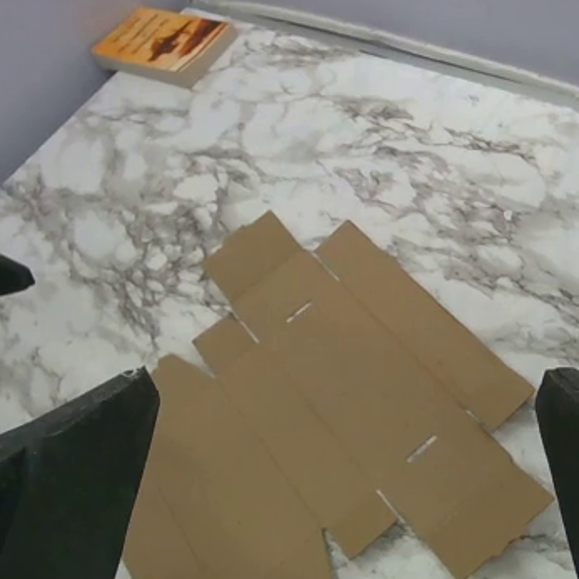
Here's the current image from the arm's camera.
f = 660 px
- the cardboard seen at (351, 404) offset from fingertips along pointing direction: 19.8 centimeters
